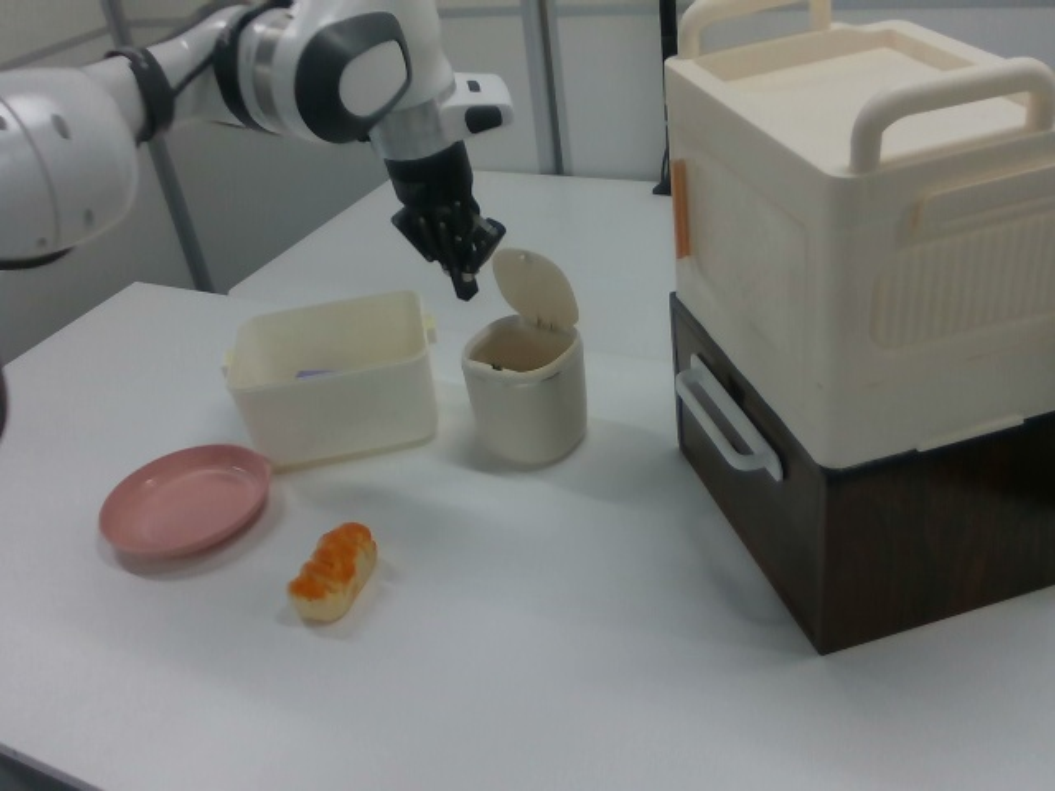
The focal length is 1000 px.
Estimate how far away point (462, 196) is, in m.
0.917
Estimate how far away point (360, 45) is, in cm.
75.0
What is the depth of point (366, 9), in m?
0.766
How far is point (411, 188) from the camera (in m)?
0.902
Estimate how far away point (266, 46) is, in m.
0.755
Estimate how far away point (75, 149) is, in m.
0.589
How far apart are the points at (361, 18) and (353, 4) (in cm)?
1.2
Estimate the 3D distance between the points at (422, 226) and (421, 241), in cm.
3.5
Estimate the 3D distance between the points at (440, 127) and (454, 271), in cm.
17.3
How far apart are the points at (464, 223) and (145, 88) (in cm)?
30.1
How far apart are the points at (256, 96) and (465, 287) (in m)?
0.305
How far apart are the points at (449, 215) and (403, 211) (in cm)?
7.1
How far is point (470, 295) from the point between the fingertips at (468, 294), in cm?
1.4
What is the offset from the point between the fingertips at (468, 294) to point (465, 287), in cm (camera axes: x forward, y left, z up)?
-1.7, 0.2, 0.5
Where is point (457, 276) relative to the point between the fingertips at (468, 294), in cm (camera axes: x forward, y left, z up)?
-3.0, 1.0, 1.5
